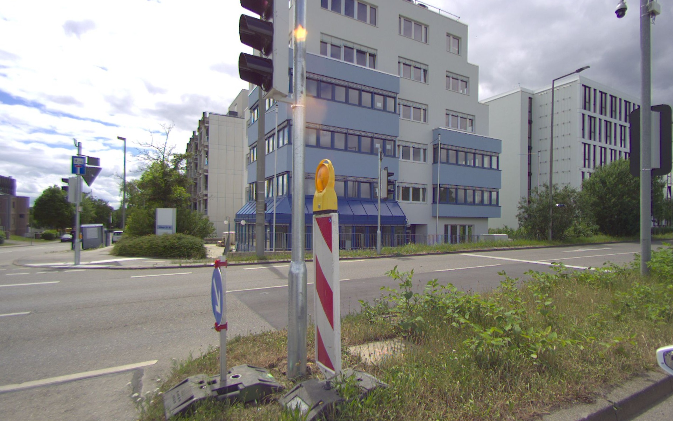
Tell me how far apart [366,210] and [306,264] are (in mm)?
16740

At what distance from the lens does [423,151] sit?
3321cm

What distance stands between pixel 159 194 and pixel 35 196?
77.4m

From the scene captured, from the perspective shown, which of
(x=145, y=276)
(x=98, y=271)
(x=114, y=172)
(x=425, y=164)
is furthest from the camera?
(x=425, y=164)

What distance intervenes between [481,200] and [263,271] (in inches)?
1227

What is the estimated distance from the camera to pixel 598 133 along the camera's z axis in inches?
1801

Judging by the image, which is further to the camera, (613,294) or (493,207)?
(493,207)

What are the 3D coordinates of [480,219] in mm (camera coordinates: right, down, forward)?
(14958, 684, 36543)

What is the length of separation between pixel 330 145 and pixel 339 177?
2477 millimetres

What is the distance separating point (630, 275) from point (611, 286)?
136 cm

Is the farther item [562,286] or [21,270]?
[21,270]

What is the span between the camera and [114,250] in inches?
645

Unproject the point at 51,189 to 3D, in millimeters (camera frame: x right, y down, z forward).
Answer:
(-61757, -4763, 74102)

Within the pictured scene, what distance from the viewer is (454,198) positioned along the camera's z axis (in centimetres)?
3370

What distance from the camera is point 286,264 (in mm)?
10930

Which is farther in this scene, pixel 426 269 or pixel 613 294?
pixel 426 269

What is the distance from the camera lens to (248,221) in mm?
30022

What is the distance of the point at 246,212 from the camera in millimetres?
30012

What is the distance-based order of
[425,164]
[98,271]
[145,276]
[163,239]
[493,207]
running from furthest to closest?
[493,207] > [425,164] > [163,239] > [98,271] > [145,276]

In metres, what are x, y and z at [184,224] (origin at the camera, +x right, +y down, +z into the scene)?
(-8.01, 0.55, 17.94)

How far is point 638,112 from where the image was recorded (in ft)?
23.1

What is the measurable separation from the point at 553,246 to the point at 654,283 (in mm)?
13749

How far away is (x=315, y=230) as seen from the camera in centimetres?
245
